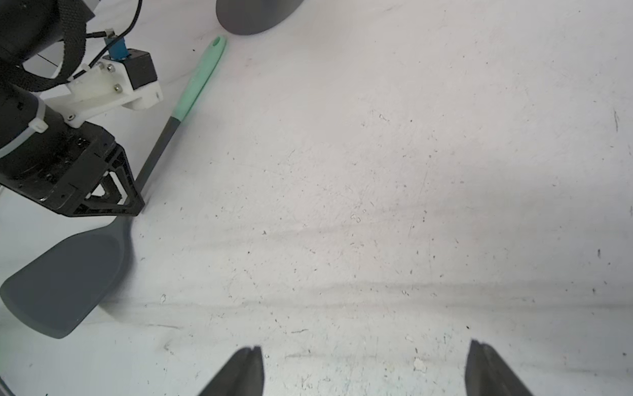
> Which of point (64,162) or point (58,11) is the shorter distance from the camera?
point (58,11)
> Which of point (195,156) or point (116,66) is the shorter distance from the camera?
point (116,66)
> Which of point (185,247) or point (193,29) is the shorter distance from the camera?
point (185,247)
